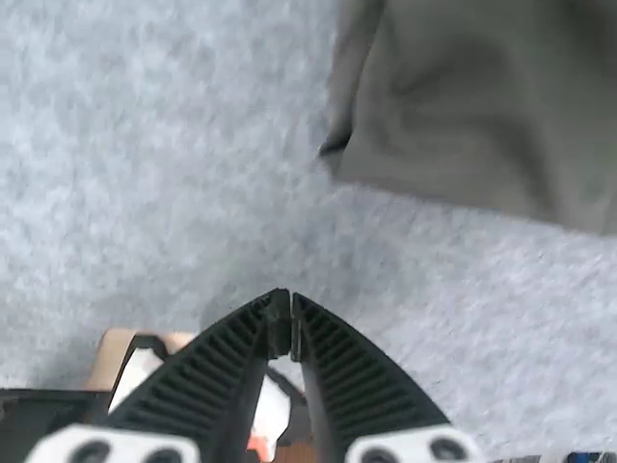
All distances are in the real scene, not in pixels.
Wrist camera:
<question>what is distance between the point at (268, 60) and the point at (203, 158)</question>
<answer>5.2 cm.</answer>
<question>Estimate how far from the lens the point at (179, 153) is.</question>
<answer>19.1 cm.</answer>
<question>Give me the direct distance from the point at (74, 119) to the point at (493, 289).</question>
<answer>20.8 cm.</answer>
